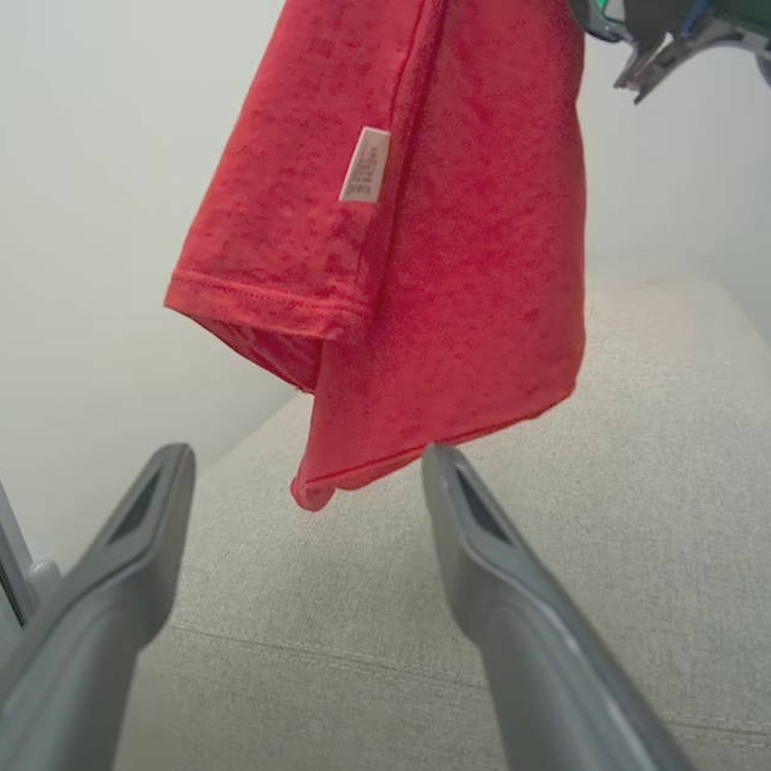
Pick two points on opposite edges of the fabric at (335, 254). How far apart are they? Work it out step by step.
Physical size ≈ 16.4 cm
Edges: (181, 254), (583, 254)
Apparent size = 583 − 181 = 402 px
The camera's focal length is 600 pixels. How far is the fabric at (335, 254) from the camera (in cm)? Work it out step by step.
Distance = focal length × physical size / apparent size = 600 × 16.4 / 402 = 24.5 cm
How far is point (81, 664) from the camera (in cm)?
6.5
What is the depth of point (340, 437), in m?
0.270
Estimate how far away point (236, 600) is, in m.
0.402
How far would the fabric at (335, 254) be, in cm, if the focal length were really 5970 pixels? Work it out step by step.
Distance = focal length × physical size / apparent size = 5970 × 16.4 / 402 = 243.6 cm
